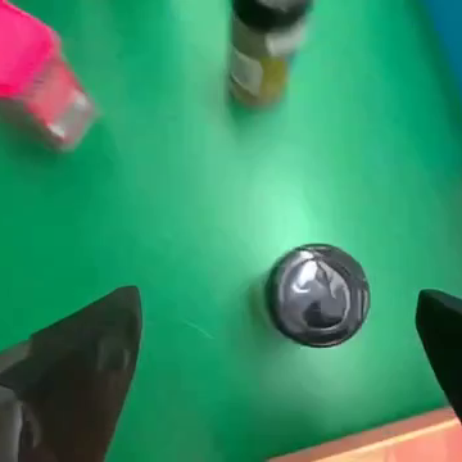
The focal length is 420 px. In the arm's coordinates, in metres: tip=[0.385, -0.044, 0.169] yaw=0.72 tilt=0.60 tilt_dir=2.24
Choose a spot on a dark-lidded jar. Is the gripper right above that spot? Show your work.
Dark-lidded jar: pixel (317, 295)
Going straight down, the gripper lands at: (249, 322)
Offset right in the picture ≈ 0.021 m
Offset up in the picture ≈ 0.008 m
Picture right, in the arm's axes = (cos(yaw), sin(yaw)) = (cos(0.72), sin(0.72)) = (0.752, 0.659)
Picture up, in the arm's axes = (-sin(yaw), cos(yaw)) = (-0.659, 0.752)
Move = offset right * picture right + offset up * picture up = 0.021 * (0.752, 0.659) + 0.008 * (-0.659, 0.752) = (0.011, 0.020) m
New position = tip + move = (0.385, -0.044) + (0.011, 0.020) = (0.396, -0.024) m
Distance to move = sqrt(0.011^2 + 0.020^2) = 0.023 m
Lined up (within 0.02 m)? 0.023 >= 0.02, so no
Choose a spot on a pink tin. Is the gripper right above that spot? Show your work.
Pink tin: pixel (1, 58)
Going straight down, the gripper lands at: (249, 322)
Offset right in the picture ≈ -0.133 m
Offset up in the picture ≈ 0.129 m
Picture right, in the arm's axes = (cos(yaw), sin(yaw)) = (cos(0.72), sin(0.72)) = (0.752, 0.659)
Picture up, in the arm's axes = (-sin(yaw), cos(yaw)) = (-0.659, 0.752)
Move = offset right * picture right + offset up * picture up = -0.133 * (0.752, 0.659) + 0.129 * (-0.659, 0.752) = (-0.185, 0.009) m
New position = tip + move = (0.385, -0.044) + (-0.185, 0.009) = (0.200, -0.035) m
Distance to move = sqrt((-0.185)^2 + 0.009^2) = 0.185 m
Lined up (within 0.02 m)? 0.185 >= 0.02, so no
